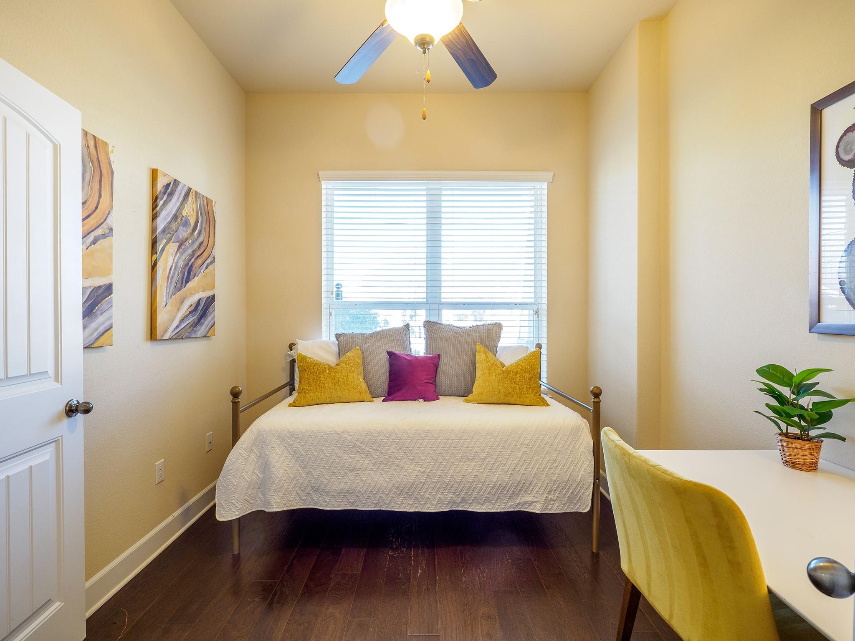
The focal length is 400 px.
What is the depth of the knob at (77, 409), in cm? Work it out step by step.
Endpoints: (64, 407), (93, 407)
Physical span ≈ 10.8 cm
Span in the image = 93 - 64 = 29 px
Depth = focal length * physical span / span in the image = 400 * 10.8 / 29 = 149.0 cm
